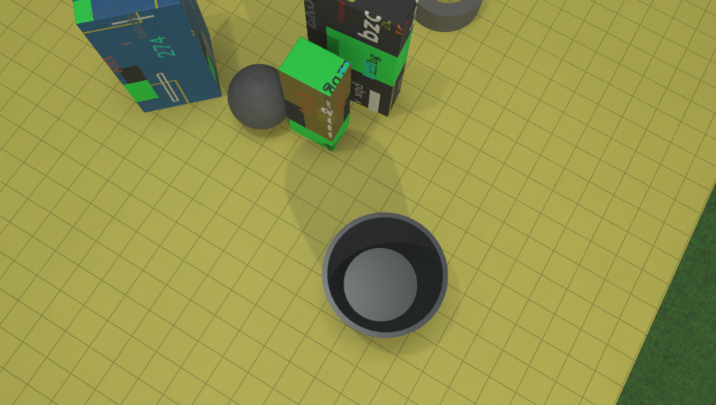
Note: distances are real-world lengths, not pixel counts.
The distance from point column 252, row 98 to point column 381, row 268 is 5 in.
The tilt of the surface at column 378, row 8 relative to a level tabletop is 0°.
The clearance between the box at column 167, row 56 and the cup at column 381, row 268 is 5 in.
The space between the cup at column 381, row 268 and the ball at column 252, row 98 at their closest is 3 in.
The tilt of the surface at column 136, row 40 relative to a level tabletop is 90°.
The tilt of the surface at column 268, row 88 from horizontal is 24°.
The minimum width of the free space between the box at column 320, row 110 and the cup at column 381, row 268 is 2 in.
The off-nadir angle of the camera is 16°.
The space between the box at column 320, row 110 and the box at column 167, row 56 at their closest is 2 in.
